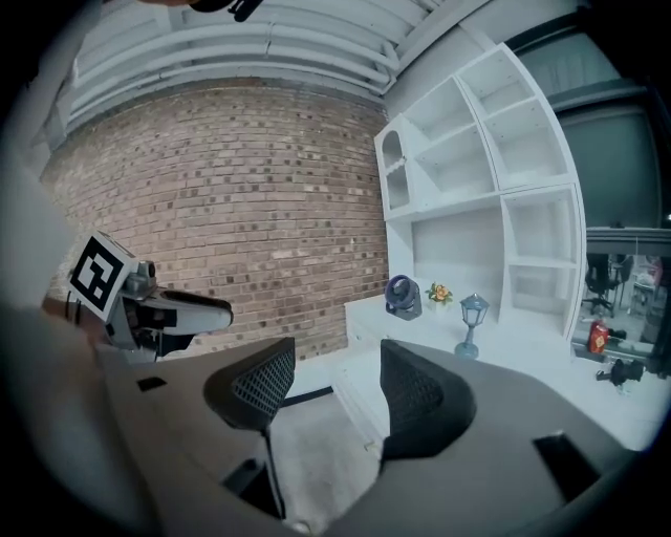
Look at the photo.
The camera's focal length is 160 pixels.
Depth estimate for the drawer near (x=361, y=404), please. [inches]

approximately 14.4 in

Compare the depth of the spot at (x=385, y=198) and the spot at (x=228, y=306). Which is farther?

the spot at (x=385, y=198)

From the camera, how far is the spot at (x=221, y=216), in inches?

approximately 30.5 in

